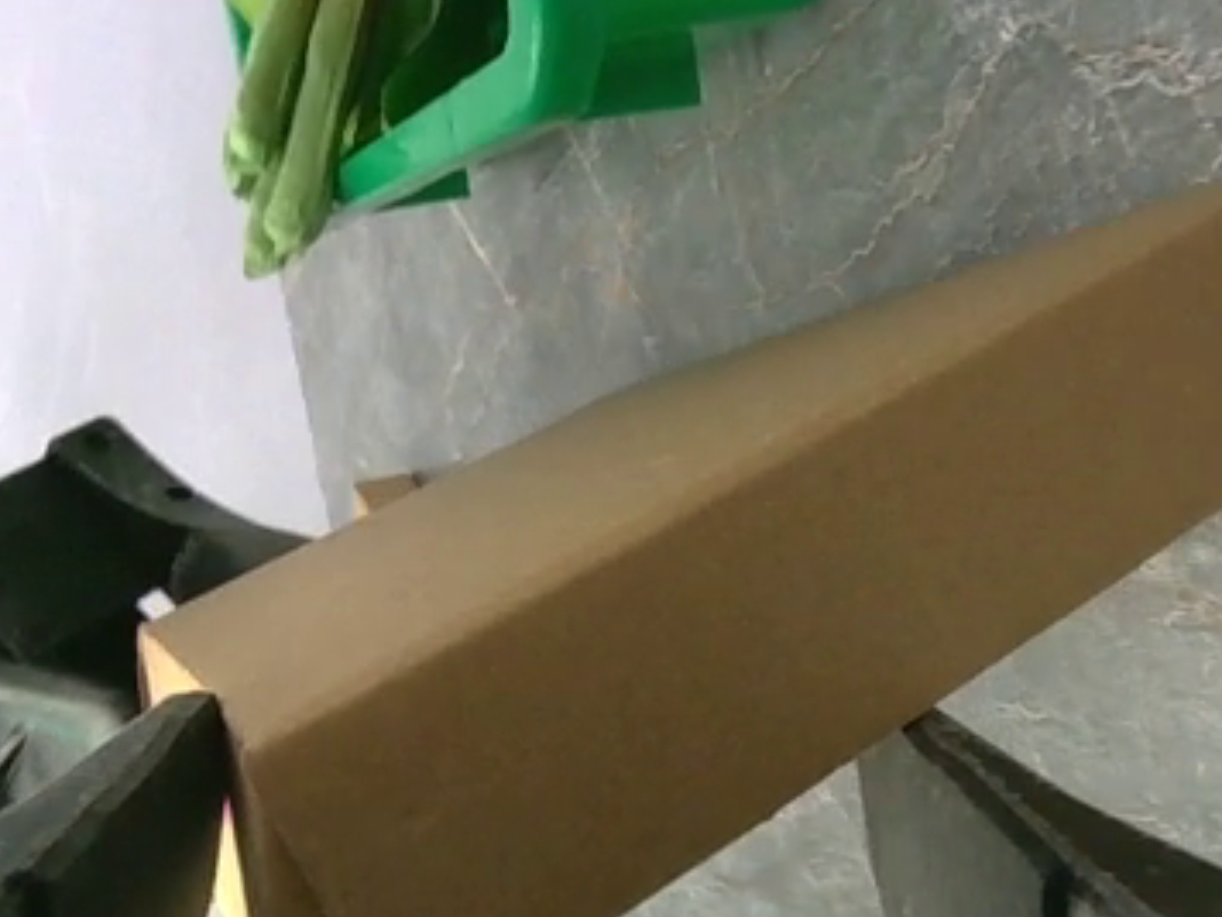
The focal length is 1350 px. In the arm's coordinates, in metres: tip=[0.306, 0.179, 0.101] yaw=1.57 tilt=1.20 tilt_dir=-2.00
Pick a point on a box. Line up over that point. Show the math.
Box: pixel (554, 674)
Going straight down, the gripper lands at: (1198, 554)
Gap right in the picture ≈ 0.022 m (as if seen from straight overhead; perspective puts the point's pixel left of the landing spot)
Gap up in the picture ≈ 0.021 m (as if seen from straight overhead; perspective puts the point's pixel below the landing spot)
Picture right, in the arm's axes = (cos(yaw), sin(yaw)) = (cos(1.57), sin(1.57)) = (0.001, 1.000)
Picture up, in the arm's axes = (-sin(yaw), cos(yaw)) = (-1.000, 0.001)
Move = gap right × picture right + gap up × picture up = 0.022 × (0.001, 1.000) + 0.021 × (-1.000, 0.001) = (-0.021, 0.022) m
Target = tip + move = (0.306, 0.179) + (-0.021, 0.022) = (0.285, 0.201) m
Distance to move = √((-0.021)² + 0.022²) = 0.030 m
Lined up before moving (within 0.02 m)? 0.030 ≥ 0.02, so no
